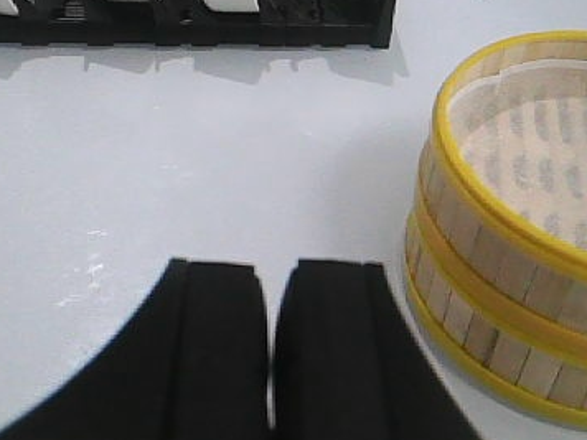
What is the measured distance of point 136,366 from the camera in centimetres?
8.8

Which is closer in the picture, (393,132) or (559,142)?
(559,142)

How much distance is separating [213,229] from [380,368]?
48.5 centimetres

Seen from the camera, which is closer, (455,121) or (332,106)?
(455,121)

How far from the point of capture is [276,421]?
0.300 ft

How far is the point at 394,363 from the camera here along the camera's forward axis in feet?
0.31

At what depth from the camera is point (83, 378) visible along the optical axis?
0.279 ft

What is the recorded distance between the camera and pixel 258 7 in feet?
2.32

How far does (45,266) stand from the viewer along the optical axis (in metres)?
0.54

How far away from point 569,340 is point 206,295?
1.217ft

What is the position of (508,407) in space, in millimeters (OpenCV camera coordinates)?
(125, 108, 491)

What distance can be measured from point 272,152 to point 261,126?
33 mm

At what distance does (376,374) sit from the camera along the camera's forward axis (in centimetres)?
9.1

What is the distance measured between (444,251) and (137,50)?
37.4 cm

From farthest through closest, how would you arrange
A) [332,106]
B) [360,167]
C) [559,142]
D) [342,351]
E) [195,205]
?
1. [332,106]
2. [360,167]
3. [195,205]
4. [559,142]
5. [342,351]

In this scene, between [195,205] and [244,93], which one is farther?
[244,93]

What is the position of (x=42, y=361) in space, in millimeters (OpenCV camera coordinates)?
(-150, 84, 492)

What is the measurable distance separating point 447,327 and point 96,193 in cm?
26.7

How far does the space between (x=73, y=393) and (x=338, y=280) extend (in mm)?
40

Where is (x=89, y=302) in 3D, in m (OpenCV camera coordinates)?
(-0.130, 0.052, 0.523)

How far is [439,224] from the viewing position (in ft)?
1.56

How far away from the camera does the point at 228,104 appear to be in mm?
672

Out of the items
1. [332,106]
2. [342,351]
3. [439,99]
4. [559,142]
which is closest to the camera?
[342,351]
